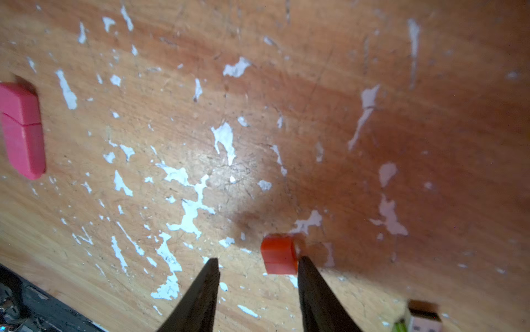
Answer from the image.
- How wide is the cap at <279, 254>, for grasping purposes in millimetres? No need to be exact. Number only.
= 18
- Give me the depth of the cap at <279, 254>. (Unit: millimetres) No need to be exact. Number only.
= 95
